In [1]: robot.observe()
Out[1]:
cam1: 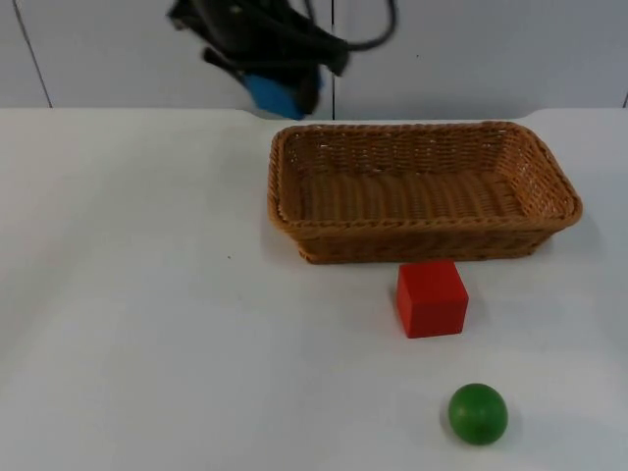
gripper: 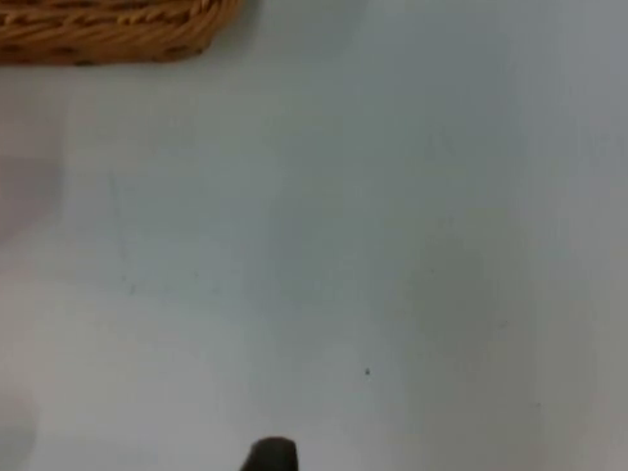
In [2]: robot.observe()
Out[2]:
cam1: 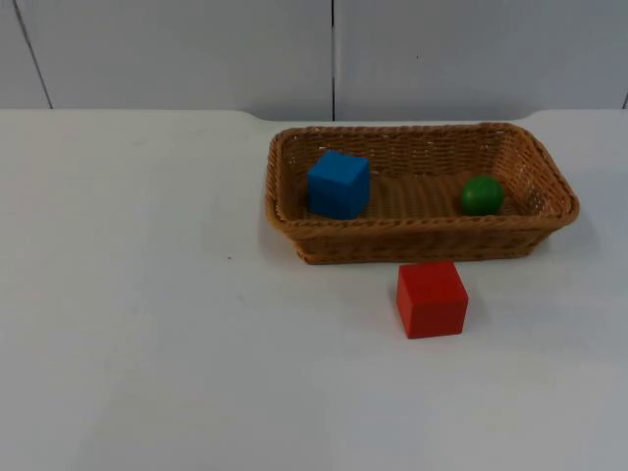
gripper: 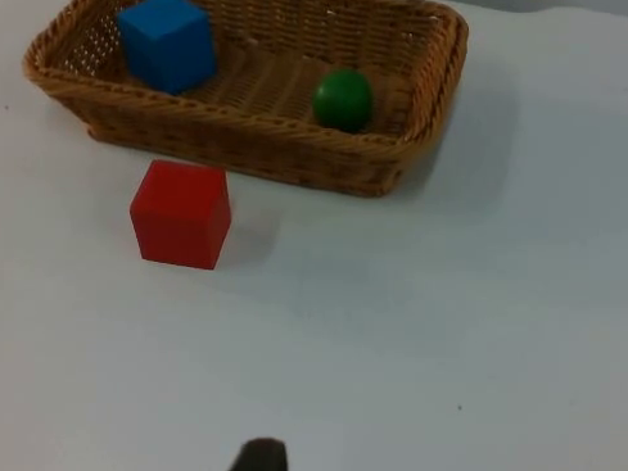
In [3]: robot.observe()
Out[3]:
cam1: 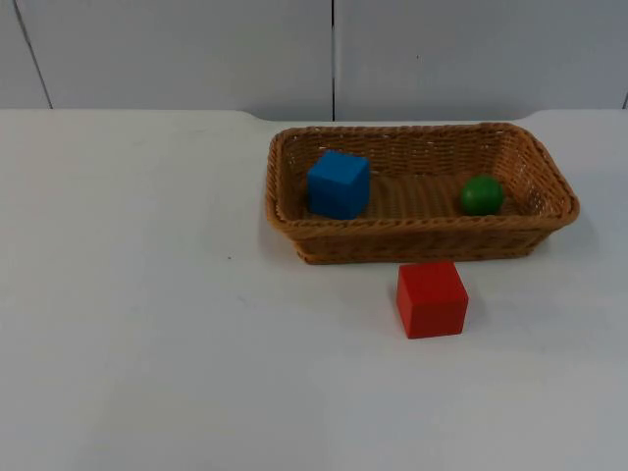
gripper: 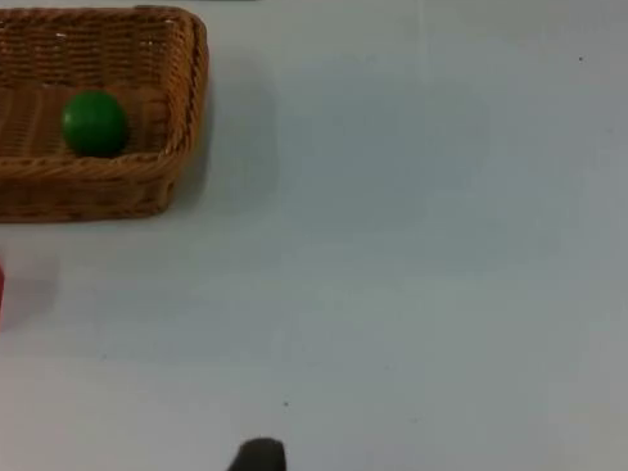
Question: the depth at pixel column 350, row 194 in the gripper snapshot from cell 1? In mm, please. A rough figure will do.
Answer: 375 millimeters.

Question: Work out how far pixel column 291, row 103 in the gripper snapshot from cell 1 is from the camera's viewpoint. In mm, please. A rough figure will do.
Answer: 390 millimeters or so.

